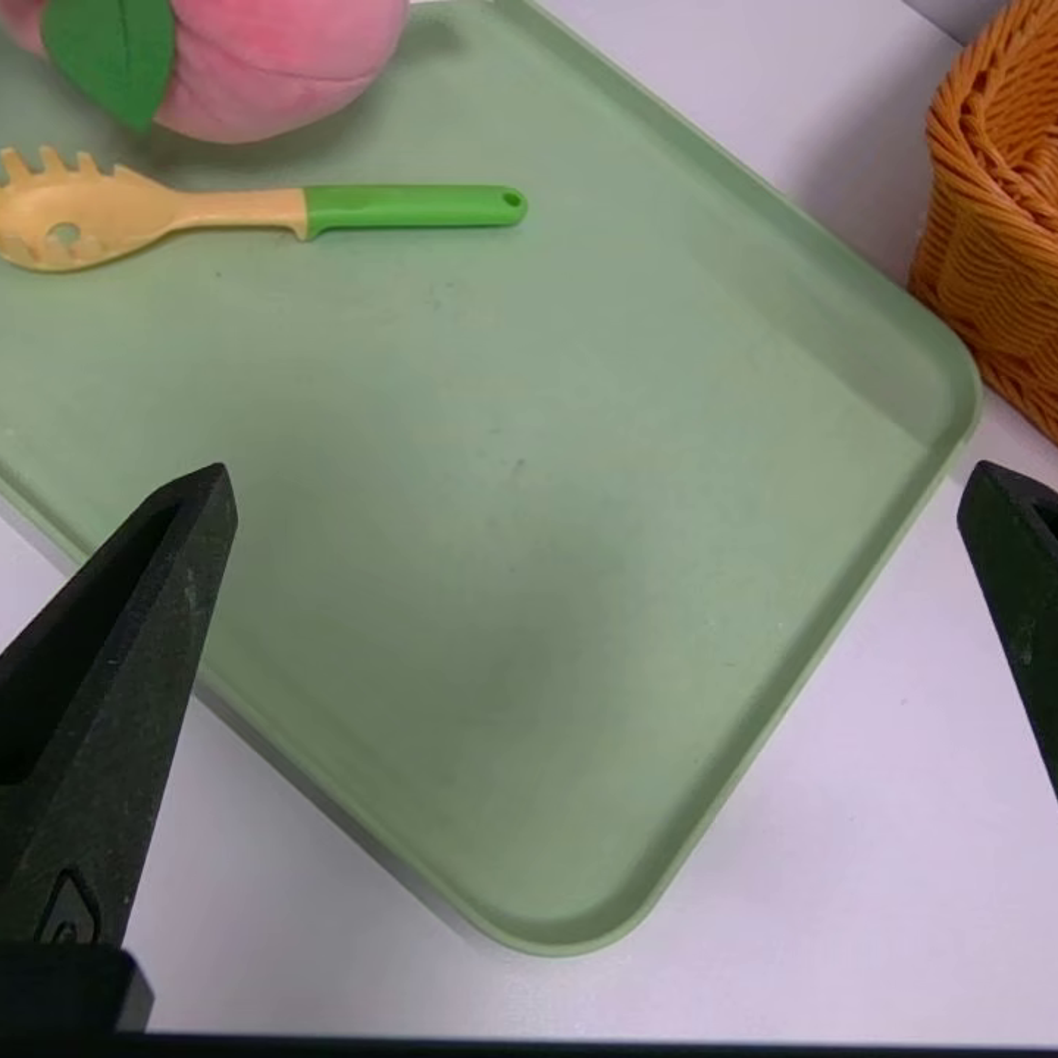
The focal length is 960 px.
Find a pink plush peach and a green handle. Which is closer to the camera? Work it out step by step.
Pink plush peach: pixel (278, 56), depth ≈ 26.4 cm
Green handle: pixel (357, 203), depth ≈ 31.2 cm
Depths: 26.4 < 31.2
Answer: pink plush peach
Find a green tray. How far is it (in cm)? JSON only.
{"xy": [585, 428], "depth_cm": 31.3}
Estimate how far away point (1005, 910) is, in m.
0.281
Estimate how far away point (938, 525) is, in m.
0.330
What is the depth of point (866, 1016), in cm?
26.1
